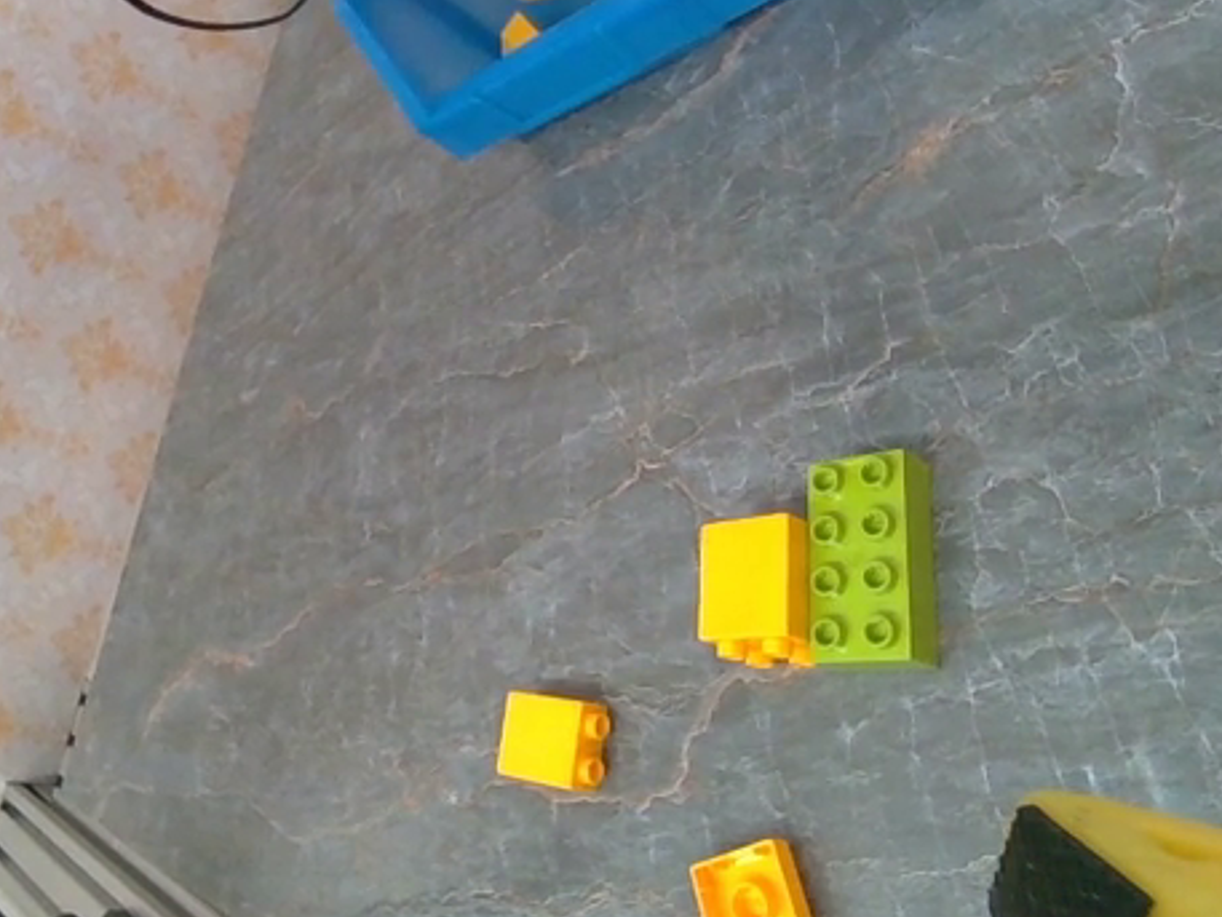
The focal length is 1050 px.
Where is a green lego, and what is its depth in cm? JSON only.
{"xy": [870, 506], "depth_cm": 31.6}
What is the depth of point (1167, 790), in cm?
25.7
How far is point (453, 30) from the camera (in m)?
0.524
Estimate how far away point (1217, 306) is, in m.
0.281
